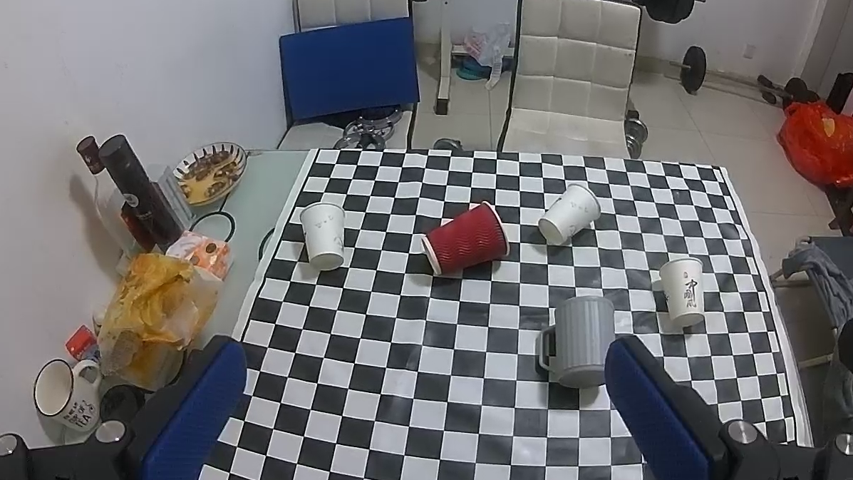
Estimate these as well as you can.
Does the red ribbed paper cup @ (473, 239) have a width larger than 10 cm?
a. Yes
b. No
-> b.
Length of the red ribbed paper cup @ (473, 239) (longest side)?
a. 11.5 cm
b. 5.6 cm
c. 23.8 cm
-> a.
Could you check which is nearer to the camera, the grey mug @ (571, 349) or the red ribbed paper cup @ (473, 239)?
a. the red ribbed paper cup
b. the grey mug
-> b.
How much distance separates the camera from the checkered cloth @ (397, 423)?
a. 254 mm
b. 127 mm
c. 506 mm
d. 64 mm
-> c.
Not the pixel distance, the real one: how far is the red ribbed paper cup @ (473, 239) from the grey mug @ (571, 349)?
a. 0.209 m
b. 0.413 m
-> a.
